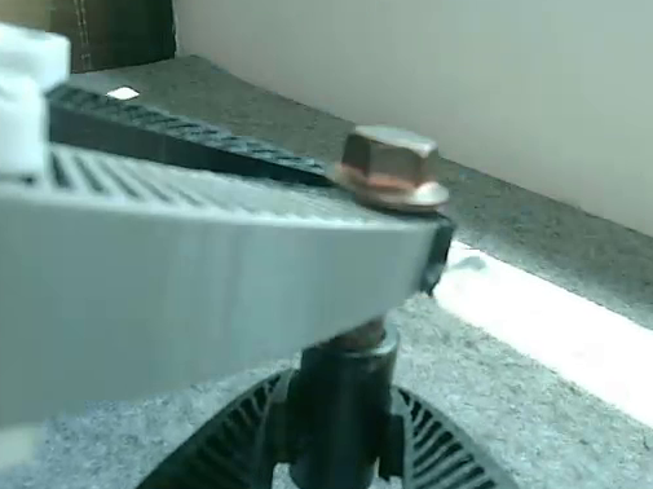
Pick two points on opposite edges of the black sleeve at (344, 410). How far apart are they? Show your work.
True size ≈ 2.0 cm
Opposite edges: (287, 403), (388, 416)
Size in pixels = √((388 − 287)² + (416 − 403)²) = 102 px
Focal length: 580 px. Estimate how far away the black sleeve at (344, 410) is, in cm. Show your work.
Distance from the camera = focal length × true size ÷ size in pixels = 580 × 2.0 ÷ 102 = 11.4 cm
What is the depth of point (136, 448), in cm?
25.4
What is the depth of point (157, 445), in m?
0.255
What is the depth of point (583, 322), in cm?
35.7
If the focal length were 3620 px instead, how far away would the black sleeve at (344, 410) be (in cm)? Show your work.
Distance from the camera = focal length × true size ÷ size in pixels = 3620 × 2.0 ÷ 102 = 71.0 cm
